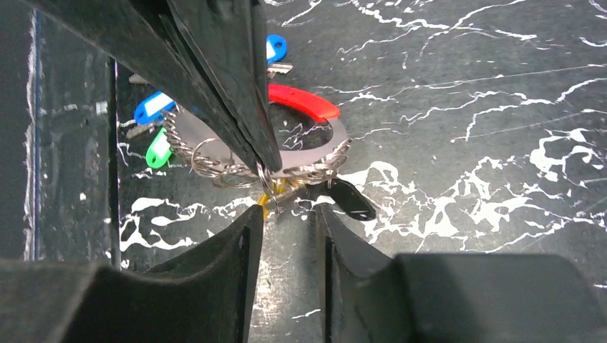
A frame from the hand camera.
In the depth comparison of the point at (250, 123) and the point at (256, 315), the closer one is the point at (250, 123).
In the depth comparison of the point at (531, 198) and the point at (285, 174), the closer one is the point at (285, 174).
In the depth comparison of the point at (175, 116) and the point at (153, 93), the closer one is the point at (175, 116).
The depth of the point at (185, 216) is 0.236 m.
